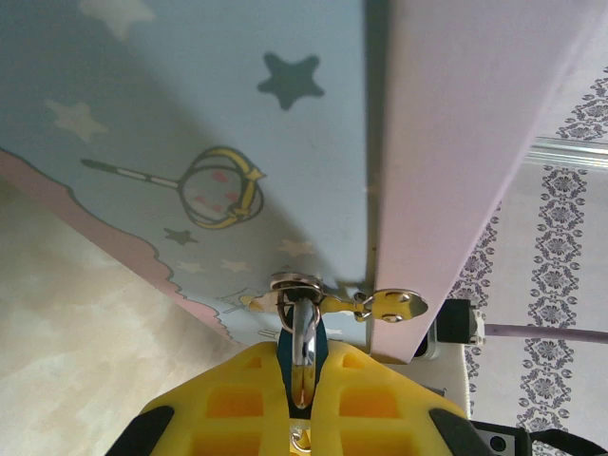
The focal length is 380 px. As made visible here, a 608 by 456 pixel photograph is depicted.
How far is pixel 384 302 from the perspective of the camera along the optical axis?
8.5 cm

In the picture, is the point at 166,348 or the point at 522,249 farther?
the point at 522,249

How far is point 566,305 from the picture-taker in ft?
2.028

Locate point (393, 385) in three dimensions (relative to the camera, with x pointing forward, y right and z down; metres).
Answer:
(0.071, 0.018, 0.030)

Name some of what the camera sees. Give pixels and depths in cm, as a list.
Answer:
- tin box (190, 114): 4.7 cm

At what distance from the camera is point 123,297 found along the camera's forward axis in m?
0.125

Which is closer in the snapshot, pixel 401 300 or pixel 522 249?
pixel 401 300

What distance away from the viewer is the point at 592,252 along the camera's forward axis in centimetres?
63.3

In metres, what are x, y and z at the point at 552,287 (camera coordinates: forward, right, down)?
(0.631, 0.435, 0.096)

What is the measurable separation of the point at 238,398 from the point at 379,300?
3.7 cm

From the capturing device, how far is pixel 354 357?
0.271ft

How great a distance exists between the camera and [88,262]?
4.28 inches

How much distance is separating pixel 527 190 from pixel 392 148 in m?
0.766

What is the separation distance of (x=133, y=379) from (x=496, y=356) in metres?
0.639

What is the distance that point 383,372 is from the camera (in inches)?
3.04

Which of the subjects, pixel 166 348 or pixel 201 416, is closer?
pixel 201 416

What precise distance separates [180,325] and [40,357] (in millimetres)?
67

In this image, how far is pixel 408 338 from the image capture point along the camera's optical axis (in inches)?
4.41
